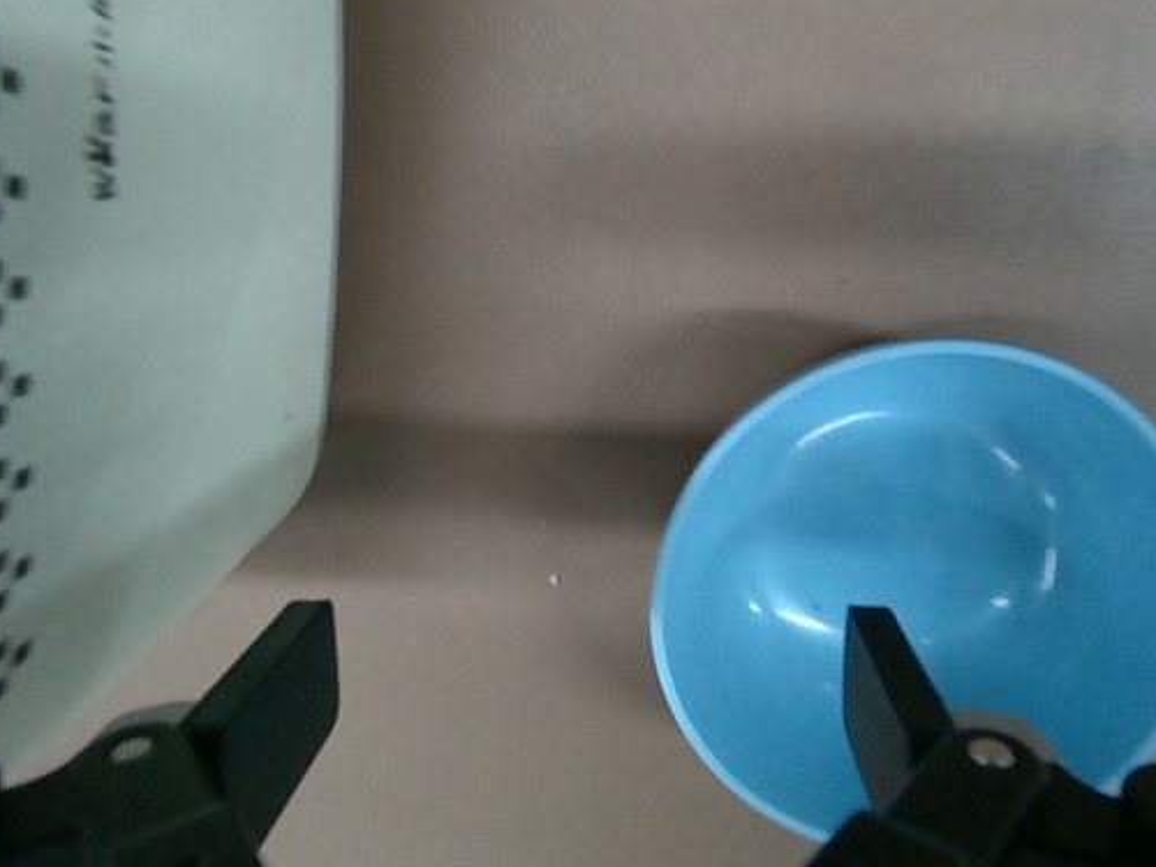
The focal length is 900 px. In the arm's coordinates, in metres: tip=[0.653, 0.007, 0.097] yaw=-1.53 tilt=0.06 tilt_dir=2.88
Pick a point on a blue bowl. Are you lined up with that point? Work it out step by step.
Blue bowl: pixel (969, 486)
Going straight down, the gripper lands at: (616, 483)
Gap right in the picture ≈ 0.099 m
Gap up in the picture ≈ 0.002 m
Picture right, in the arm's axes = (cos(yaw), sin(yaw)) = (cos(-1.53), sin(-1.53)) = (0.041, -0.999)
Picture up, in the arm's axes = (-sin(yaw), cos(yaw)) = (0.999, 0.041)
Move = gap right × picture right + gap up × picture up = 0.099 × (0.041, -0.999) + 0.002 × (0.999, 0.041) = (0.006, -0.099) m
Target = tip + move = (0.653, 0.007) + (0.006, -0.099) = (0.659, -0.092) m
Distance to move = √(0.006² + (-0.099)²) = 0.099 m
Lined up (within 0.02 m)? 0.099 ≥ 0.02, so no
